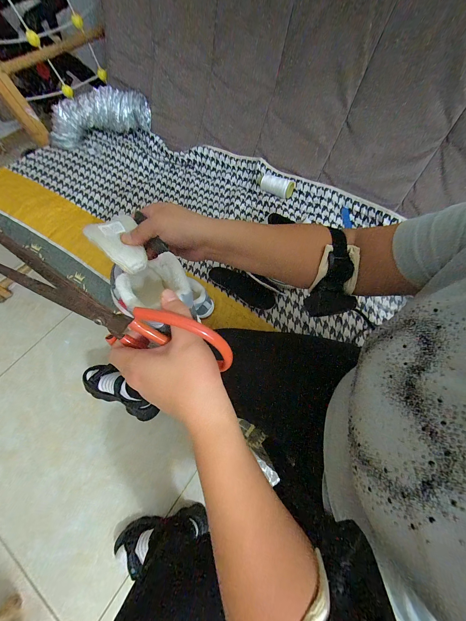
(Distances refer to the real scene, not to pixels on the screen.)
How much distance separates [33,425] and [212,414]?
98.4 cm

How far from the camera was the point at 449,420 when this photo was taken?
0.570 feet

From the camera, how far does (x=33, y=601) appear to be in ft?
2.01

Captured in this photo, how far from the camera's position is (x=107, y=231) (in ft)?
0.86

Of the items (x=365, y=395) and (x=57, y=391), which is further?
(x=57, y=391)

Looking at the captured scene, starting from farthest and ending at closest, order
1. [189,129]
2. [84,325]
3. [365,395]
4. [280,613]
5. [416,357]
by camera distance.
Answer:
[84,325] > [189,129] > [365,395] > [416,357] > [280,613]

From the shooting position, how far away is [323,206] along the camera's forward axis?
2.198 feet

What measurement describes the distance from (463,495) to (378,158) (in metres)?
0.75

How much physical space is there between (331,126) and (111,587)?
4.530ft

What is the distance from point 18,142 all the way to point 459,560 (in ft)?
8.47

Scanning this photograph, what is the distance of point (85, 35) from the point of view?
0.93 m

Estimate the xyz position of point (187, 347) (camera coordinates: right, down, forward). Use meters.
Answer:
(-0.038, 0.031, 0.191)

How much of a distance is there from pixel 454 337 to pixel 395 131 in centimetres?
62.6

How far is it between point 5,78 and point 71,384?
1.09 m

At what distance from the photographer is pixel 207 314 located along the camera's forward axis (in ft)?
1.70

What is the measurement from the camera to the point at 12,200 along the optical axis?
0.70m

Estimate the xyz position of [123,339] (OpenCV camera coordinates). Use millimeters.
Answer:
(-110, 29, 229)

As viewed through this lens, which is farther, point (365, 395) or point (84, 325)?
point (84, 325)

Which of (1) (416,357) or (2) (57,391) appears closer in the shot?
(1) (416,357)

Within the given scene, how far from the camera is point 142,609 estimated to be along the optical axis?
0.33 meters

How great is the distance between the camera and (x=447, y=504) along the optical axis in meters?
0.14

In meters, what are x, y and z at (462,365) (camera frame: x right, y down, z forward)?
(0.178, 0.043, 0.178)

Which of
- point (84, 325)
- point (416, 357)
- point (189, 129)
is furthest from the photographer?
point (84, 325)
